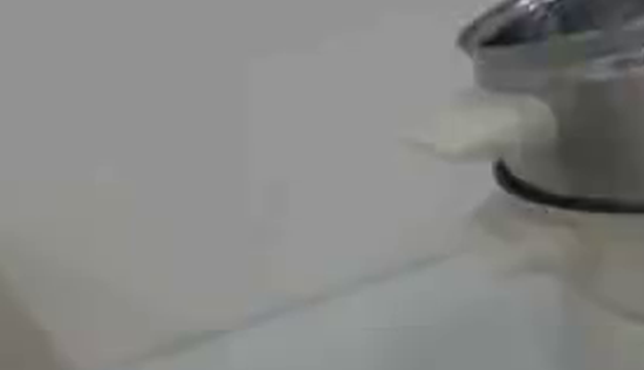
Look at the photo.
Operator: Order the surface at column 244, row 338 and the surface at column 371, row 366 by distance to the camera: which is closest? Answer in JSON.
Robot: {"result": "surface at column 371, row 366"}
Operator: How far apart are the surface at column 553, row 94 and the surface at column 144, row 352 in real space, point to point, in mm? Answer in JSON.
Robot: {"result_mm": 533}
Operator: How far apart are the surface at column 244, row 338 and the surface at column 108, row 352 in real space, point to point, in mm? Answer in JSON.
Robot: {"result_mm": 145}
Operator: camera to the surface at column 108, row 352 distance pls
Measure in mm. Answer in JSON.
Robot: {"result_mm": 750}
Operator: How far is the surface at column 446, row 1 from the surface at column 371, row 366, in mm? Answer in JSON.
Robot: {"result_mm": 308}
Operator: Is the separation between the surface at column 144, row 352 and the camera under 360 millimeters? Answer in JSON.
Robot: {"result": false}
Operator: For this image, determine the depth of the surface at column 553, row 94. Measure in mm. Answer in JSON.
Robot: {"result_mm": 336}
